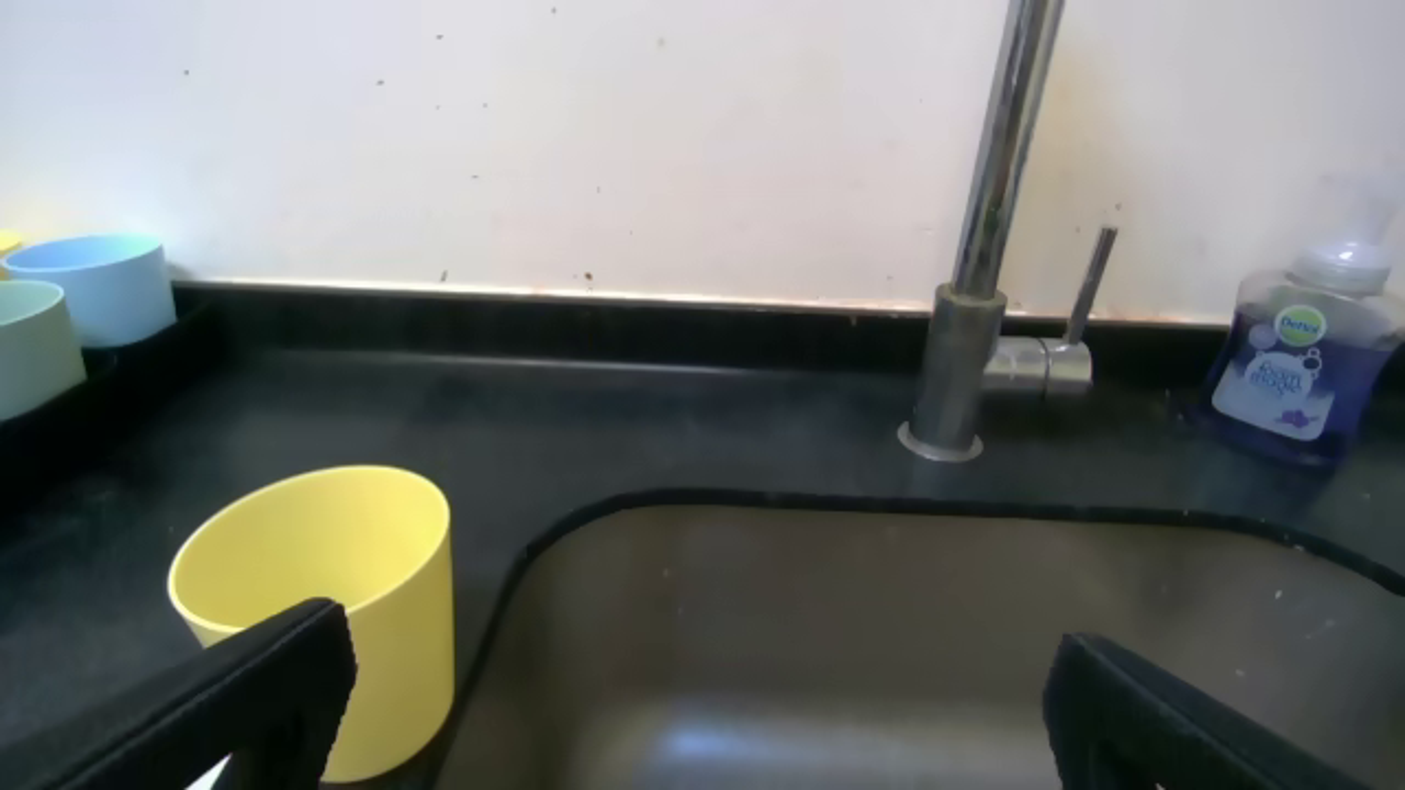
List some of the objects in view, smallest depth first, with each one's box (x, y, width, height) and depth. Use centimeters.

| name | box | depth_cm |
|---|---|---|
| yellow cup | [169, 467, 285, 314] | 26.0 |
| sink basin | [439, 507, 966, 283] | 33.4 |
| metal faucet | [898, 0, 219, 461] | 37.7 |
| soap dispenser bottle | [1201, 189, 204, 276] | 40.2 |
| black tray | [0, 303, 224, 215] | 40.7 |
| light blue cup | [2, 235, 174, 112] | 41.7 |

